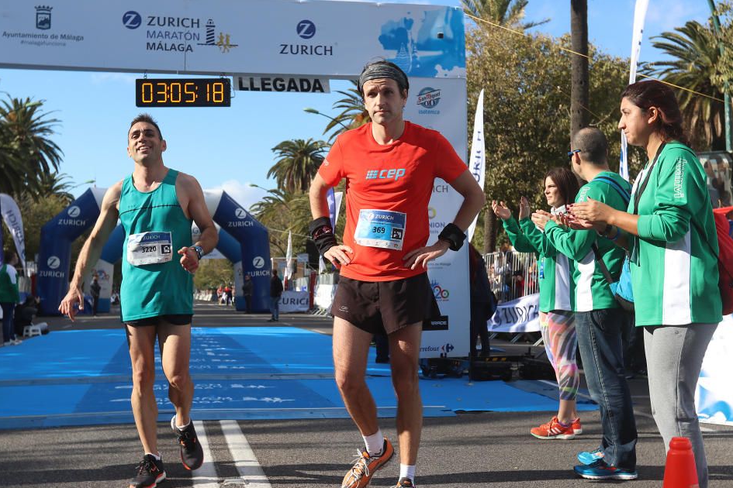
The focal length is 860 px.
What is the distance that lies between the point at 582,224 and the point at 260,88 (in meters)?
10.1

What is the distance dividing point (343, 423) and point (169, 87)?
774cm

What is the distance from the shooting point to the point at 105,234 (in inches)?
214

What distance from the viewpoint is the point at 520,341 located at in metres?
17.6

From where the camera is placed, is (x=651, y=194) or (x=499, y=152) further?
(x=499, y=152)

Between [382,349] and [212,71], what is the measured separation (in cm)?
487

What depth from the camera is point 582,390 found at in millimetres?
9429

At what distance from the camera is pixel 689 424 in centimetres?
356

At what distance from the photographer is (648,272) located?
3662 millimetres

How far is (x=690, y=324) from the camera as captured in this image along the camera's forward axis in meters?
3.51

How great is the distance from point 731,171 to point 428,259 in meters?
21.0

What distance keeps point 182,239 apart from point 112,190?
580 mm

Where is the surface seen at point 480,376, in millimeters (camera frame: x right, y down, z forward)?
(1399, 1632, 10490)

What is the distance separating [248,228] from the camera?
124 feet

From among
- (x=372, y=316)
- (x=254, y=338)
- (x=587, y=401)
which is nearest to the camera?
(x=372, y=316)

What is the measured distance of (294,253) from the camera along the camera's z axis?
76545mm

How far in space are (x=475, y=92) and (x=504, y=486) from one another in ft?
87.3

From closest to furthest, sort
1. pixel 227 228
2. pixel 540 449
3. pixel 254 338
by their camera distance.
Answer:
pixel 540 449, pixel 254 338, pixel 227 228

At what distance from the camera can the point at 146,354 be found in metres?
5.05

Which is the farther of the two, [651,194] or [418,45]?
[418,45]

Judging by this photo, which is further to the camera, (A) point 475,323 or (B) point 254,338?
(B) point 254,338

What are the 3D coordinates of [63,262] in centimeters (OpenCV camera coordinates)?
(-1206, 73, 3421)

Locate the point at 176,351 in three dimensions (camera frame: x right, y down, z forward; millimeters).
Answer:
(-1117, 631, 5039)
